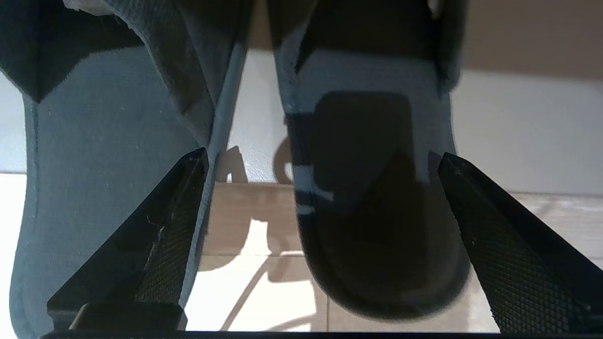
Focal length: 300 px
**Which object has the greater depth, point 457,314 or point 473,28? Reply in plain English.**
Point 457,314 is further away.

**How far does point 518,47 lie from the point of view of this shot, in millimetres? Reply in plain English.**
Somewhere near 154 millimeters.

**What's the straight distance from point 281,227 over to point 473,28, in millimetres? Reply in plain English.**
Somewhere around 156 millimeters.

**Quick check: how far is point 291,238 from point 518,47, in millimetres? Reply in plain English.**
About 168 millimeters, straight-line.

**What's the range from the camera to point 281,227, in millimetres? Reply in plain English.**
I'd estimate 202 millimeters.

